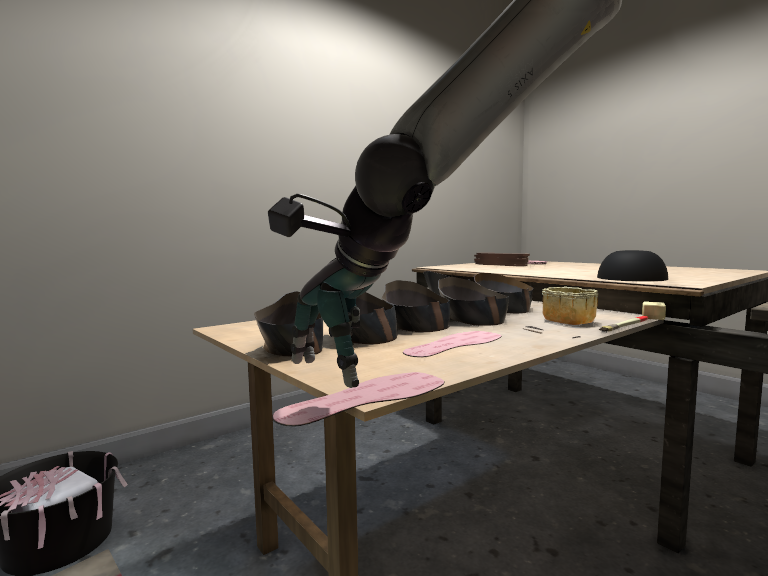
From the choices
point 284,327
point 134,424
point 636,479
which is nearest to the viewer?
point 284,327

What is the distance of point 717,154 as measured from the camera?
6.539 ft

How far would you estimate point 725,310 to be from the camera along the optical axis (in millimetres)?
1085

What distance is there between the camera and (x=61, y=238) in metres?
1.370

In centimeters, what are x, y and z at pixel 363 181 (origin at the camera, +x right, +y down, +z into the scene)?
(-1.8, -9.6, 39.8)

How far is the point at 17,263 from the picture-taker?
1.310 m

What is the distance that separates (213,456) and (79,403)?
1.512 feet

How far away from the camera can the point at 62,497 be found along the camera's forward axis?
3.494 ft

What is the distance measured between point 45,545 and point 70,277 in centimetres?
75.9

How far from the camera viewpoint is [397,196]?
39.1 centimetres

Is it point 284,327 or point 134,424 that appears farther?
point 134,424

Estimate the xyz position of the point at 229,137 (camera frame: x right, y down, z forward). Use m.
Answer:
(-0.578, -0.563, 1.656)

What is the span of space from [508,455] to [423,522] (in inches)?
18.92

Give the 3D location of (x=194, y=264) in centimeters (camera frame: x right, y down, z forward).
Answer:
(-69.2, -8.6, 161.8)

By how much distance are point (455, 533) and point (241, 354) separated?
0.759 metres

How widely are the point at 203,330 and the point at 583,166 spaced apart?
226.7 cm

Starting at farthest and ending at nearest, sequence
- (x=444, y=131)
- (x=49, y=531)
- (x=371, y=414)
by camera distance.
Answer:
(x=49, y=531) → (x=371, y=414) → (x=444, y=131)

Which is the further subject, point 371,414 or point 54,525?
point 54,525

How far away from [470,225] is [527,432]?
1.226m

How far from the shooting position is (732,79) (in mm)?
1929

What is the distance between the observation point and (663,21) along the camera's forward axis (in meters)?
2.115

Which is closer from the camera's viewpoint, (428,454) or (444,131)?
(444,131)

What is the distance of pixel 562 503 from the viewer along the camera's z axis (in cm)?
125.8
